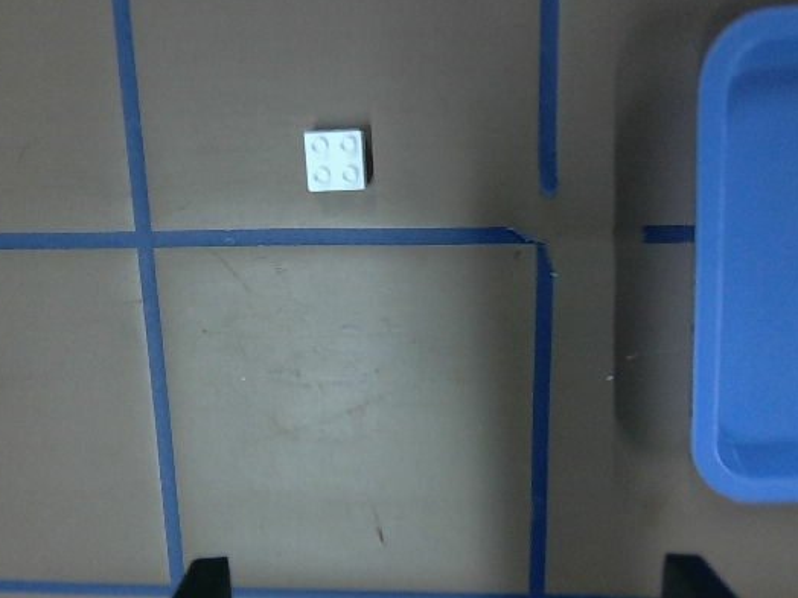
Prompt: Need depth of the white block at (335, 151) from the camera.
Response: 39.8cm

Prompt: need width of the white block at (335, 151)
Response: 3.3cm

